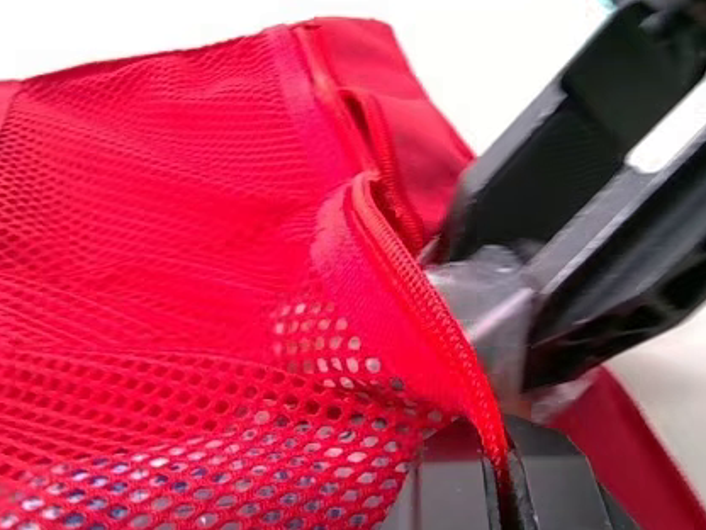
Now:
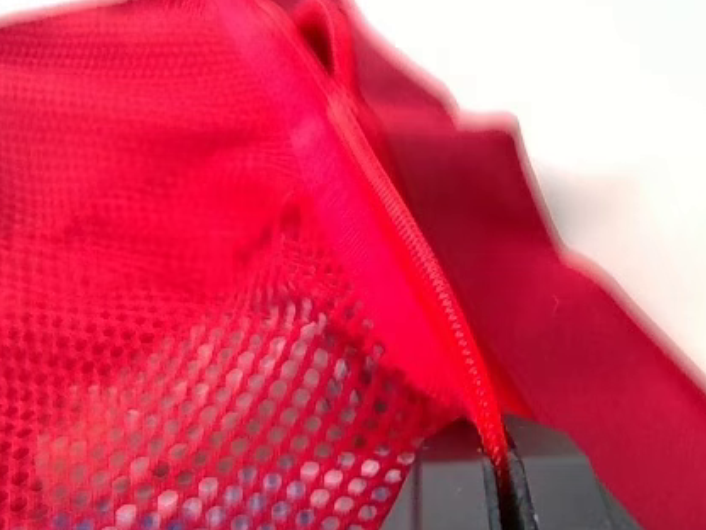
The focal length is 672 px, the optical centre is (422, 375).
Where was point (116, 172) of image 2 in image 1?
[230, 210]
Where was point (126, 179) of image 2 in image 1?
[239, 217]
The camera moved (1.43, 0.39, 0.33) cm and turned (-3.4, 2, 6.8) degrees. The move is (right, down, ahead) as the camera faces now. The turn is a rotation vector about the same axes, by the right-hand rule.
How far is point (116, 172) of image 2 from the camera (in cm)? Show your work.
In image 1: (230, 210)
Lens distortion: small
Corrected for the turn = (230, 210) rotated by (3.4, -2, -6.8) degrees = (180, 191)
Parallax in x = 180 − 116 = 64 px
Pixels from centre = 180 − 422 = -242 px
Depth = (focal length × move right − pixels from centre × move ahead) ÷ parallax = (672 × 1.43 − (-242) × 0.33) ÷ 64 = (960.96 − (-79.86)) ÷ 64 = 1040.82 ÷ 64 = 16.3 cm
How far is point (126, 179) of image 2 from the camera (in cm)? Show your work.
In image 1: (239, 217)
Lens distortion: small
Corrected for the turn = (239, 217) rotated by (3.4, -2, -6.8) degrees = (190, 197)
Parallax in x = 190 − 126 = 64 px
Pixels from centre = 190 − 422 = -232 px
Depth = (focal length × move right − pixels from centre × move ahead) ÷ parallax = (672 × 1.43 − (-232) × 0.33) ÷ 64 = (960.96 − (-76.56)) ÷ 64 = 1037.52 ÷ 64 = 16.2 cm
